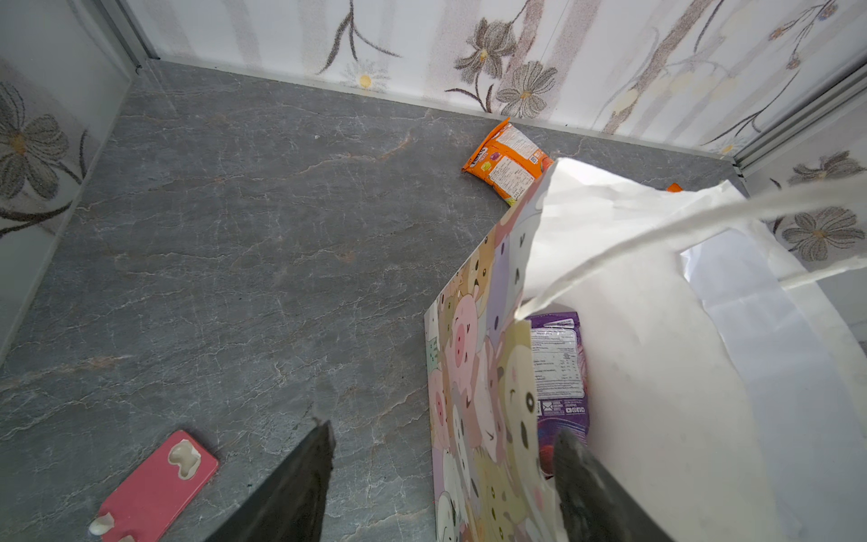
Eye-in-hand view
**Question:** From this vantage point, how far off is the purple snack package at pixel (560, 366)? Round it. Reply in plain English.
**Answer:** Close to 29 centimeters.

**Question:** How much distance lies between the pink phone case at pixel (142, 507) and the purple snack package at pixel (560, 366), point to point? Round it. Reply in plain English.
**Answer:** Somewhere around 37 centimeters.

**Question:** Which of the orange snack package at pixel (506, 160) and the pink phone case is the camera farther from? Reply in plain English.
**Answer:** I'd go with the orange snack package.

